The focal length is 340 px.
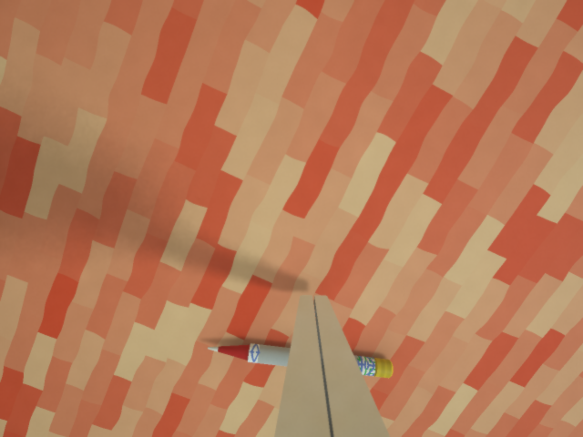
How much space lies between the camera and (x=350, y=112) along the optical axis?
0.477 feet

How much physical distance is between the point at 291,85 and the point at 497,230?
117 mm

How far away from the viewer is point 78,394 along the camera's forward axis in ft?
0.607

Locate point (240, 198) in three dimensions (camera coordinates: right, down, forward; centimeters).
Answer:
(-2.4, -0.9, 15.5)

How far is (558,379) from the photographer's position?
0.184 m

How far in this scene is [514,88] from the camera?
143 mm

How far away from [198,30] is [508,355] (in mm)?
218

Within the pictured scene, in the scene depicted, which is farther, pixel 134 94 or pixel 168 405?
pixel 168 405

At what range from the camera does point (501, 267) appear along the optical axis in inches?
6.52

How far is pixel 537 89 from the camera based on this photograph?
0.470 ft

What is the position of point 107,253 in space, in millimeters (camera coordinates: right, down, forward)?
(-88, 17, 163)

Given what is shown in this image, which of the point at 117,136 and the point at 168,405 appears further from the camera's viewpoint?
the point at 168,405

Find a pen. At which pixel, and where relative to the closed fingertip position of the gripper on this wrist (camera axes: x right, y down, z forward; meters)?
[282, 352], offset (-0.015, 0.029, 0.009)

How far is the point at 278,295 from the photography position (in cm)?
16.9

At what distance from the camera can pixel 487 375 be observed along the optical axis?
0.183 metres

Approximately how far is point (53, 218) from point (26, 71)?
0.064m

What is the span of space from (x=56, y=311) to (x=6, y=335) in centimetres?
3.2

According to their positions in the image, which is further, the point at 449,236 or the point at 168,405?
the point at 168,405
